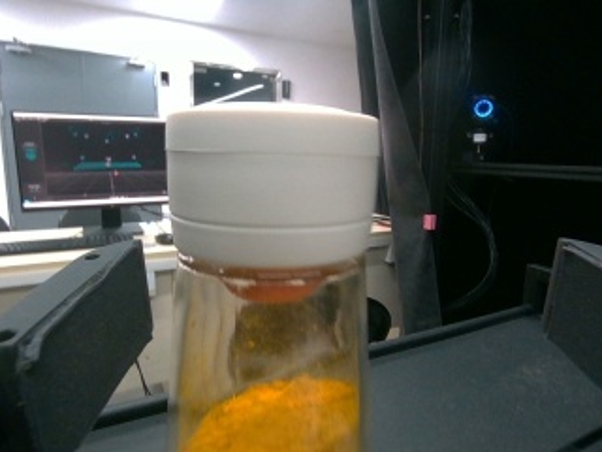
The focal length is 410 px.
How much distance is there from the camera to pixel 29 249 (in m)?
1.33

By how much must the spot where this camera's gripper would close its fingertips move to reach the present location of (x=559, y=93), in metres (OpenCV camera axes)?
(0.732, -0.389, 1.048)

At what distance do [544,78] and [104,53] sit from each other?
264.4 cm

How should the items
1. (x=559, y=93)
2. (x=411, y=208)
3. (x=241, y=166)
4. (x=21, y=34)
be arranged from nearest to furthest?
(x=241, y=166) → (x=559, y=93) → (x=411, y=208) → (x=21, y=34)

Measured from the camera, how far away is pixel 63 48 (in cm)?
261.4

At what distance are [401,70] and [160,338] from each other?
127.0cm

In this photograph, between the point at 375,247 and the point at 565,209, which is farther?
the point at 375,247

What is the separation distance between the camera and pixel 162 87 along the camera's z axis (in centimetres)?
293.3

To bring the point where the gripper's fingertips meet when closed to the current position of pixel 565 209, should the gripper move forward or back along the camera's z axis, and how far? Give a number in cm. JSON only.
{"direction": "forward", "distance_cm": 107.5}

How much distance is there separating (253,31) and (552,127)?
8.467ft

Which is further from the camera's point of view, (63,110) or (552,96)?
(63,110)

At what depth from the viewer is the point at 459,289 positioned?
1.54 meters

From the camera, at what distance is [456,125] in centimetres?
144.5

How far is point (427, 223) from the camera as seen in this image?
148.1 centimetres

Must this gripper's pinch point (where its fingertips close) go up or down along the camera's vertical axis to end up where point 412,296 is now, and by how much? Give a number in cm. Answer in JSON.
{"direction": "down", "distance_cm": 25.6}

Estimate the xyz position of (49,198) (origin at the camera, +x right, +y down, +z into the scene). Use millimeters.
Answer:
(-925, -100, 1509)

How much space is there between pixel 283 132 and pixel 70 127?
5.570 feet

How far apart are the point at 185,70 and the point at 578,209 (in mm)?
2691

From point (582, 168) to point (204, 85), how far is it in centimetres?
266.7

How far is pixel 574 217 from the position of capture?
3.819ft

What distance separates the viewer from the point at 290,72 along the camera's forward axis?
337.4cm

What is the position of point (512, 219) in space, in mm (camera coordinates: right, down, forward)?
(720, -22, 1382)

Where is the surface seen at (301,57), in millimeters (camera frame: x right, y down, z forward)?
(8, -1392, 3384)

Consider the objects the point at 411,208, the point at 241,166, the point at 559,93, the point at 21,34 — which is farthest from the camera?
the point at 21,34

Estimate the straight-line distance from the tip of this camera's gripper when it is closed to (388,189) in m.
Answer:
1.43

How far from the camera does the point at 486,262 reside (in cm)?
149.1
